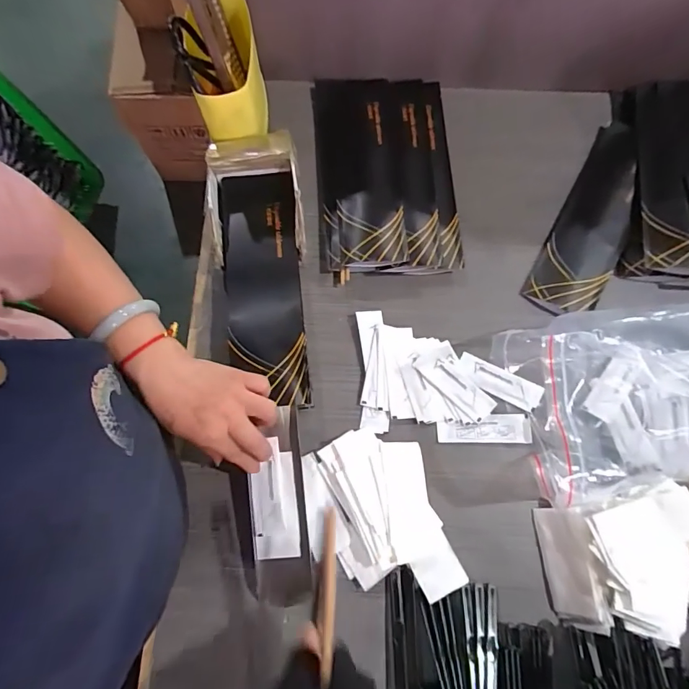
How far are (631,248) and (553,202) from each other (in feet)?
0.35

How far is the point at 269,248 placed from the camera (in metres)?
0.50

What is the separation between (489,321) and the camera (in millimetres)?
504

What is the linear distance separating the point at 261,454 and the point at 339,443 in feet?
0.29

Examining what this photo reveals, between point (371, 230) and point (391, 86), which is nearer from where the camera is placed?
point (371, 230)

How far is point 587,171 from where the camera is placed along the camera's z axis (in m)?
0.56

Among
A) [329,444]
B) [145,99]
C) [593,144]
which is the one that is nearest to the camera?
[329,444]

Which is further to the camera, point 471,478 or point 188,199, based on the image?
point 188,199

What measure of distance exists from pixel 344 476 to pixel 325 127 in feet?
1.40

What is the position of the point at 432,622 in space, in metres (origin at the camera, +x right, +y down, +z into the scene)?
(0.083, 0.260, 0.409)

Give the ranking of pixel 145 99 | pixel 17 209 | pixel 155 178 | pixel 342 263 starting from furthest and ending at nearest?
pixel 155 178, pixel 145 99, pixel 342 263, pixel 17 209

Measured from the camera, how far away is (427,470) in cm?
45.8

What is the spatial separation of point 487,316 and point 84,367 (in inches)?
16.09

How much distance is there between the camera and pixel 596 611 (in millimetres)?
395

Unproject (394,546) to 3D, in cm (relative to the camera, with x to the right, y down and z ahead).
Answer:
(4.8, 19.3, 41.5)

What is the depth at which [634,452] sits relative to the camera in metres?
0.45

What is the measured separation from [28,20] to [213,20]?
1.66 m

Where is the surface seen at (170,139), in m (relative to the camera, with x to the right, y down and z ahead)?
(-0.466, -0.550, 1.152)

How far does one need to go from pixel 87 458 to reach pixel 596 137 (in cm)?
66.9

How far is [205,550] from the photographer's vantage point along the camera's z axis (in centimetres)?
43.6

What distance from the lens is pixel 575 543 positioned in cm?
41.5

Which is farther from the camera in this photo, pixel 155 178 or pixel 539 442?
pixel 155 178

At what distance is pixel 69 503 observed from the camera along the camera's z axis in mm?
240
